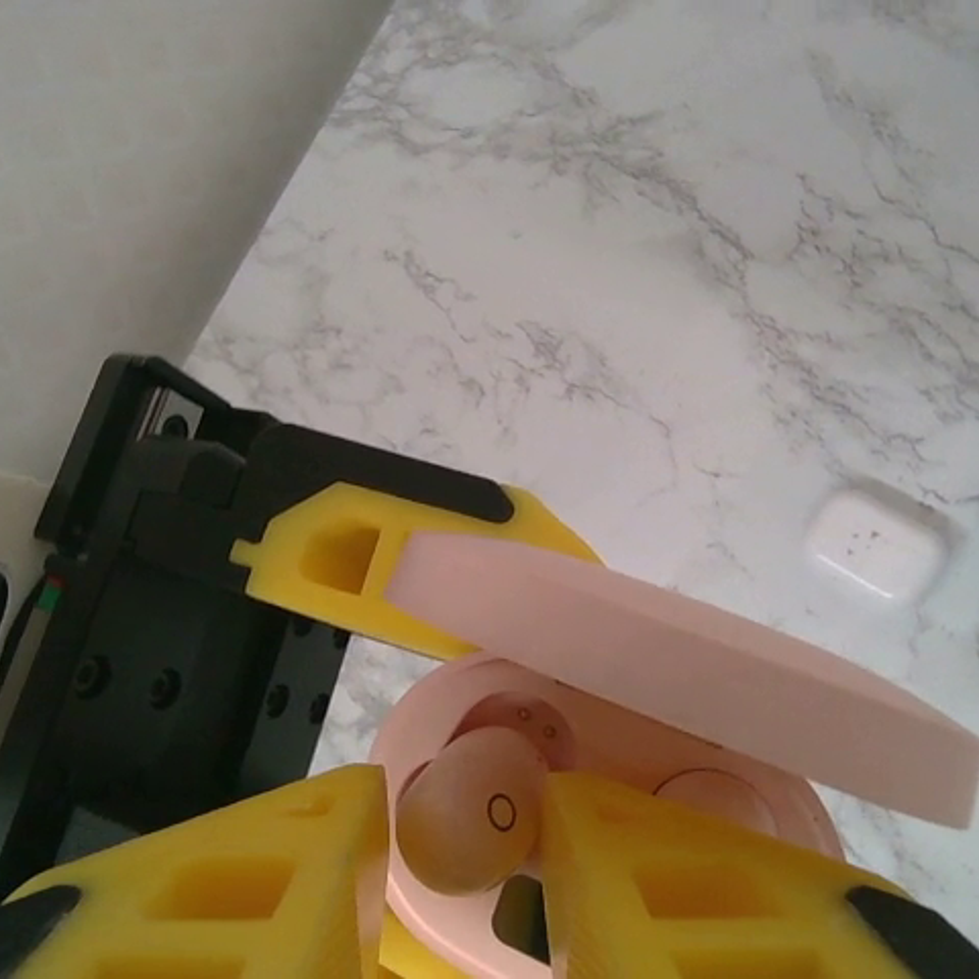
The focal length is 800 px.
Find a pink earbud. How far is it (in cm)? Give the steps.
Position in the image: (472, 810)
Edges: (414, 875), (537, 752)
Size in the image = sqrt((537 - 414)^2 + (875 - 752)^2) = 174 px
Actual size: about 1.9 cm
Distance = focal length * actual size / size in the image = 800 * 1.9 / 174 = 8.7 cm
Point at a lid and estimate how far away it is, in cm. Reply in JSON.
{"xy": [661, 653], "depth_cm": 6.5}
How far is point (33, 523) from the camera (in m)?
0.13
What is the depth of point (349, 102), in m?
0.66
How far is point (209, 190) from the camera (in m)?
0.70
